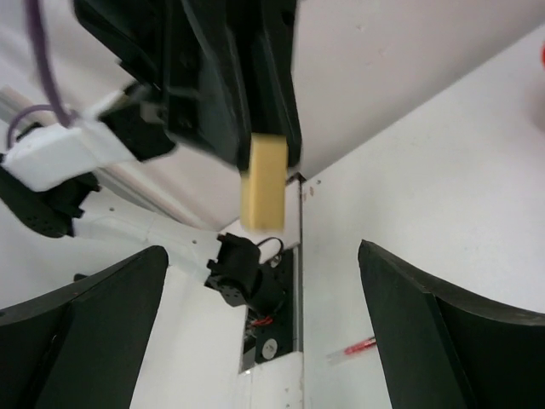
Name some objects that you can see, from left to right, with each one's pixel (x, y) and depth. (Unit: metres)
- red marker: [352, 351], 0.408 m
- red object: [363, 346], 0.402 m

